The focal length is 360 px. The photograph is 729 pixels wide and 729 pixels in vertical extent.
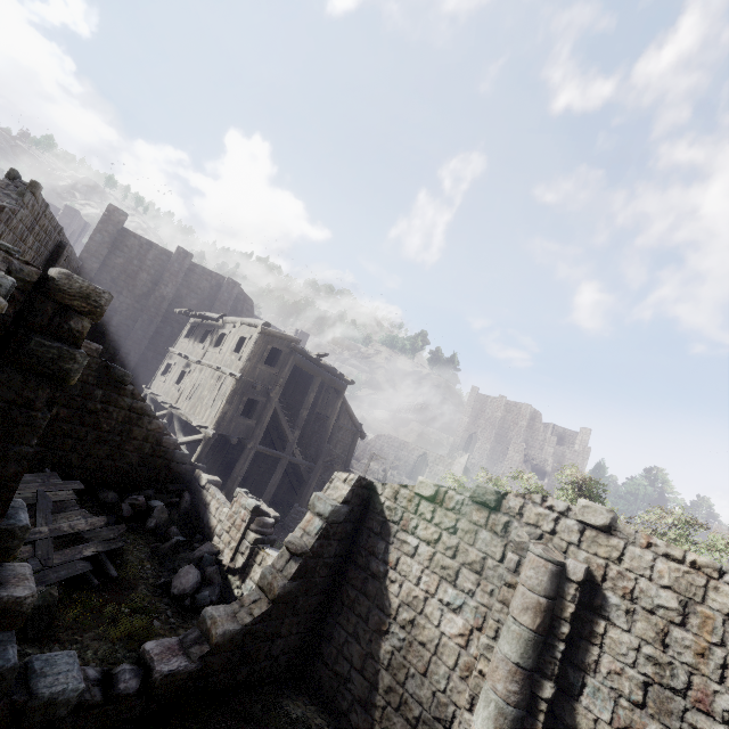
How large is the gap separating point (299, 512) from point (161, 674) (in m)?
13.0

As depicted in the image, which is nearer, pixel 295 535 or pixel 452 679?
pixel 452 679

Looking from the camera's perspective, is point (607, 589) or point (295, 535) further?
point (295, 535)

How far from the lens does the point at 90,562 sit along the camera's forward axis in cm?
1019

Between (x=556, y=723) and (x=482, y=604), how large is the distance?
1999mm

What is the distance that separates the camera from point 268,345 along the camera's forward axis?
18422 millimetres

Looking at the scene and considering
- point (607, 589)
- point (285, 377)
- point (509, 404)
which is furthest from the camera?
point (509, 404)

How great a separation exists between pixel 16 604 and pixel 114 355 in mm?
26730

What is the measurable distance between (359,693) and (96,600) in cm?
670

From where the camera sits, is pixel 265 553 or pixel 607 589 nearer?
pixel 607 589

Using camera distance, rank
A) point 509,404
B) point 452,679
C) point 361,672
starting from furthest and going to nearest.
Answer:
point 509,404, point 361,672, point 452,679

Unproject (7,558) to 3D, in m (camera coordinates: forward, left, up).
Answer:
(4.82, 4.72, -2.57)

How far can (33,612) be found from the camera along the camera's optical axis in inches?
287

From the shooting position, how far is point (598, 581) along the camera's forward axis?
22.2 feet

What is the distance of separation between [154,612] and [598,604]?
10199 millimetres

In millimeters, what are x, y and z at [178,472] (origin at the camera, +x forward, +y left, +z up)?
(15609, 7975, -4610)

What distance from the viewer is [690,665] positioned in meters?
5.75

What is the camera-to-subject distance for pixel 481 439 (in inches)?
2534

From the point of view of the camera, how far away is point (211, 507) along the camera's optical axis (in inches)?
568

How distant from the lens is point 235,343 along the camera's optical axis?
1902 centimetres

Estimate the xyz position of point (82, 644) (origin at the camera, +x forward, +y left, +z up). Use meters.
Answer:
(7.57, 5.86, -5.81)

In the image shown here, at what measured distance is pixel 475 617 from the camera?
769cm

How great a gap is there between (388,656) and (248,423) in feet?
40.3
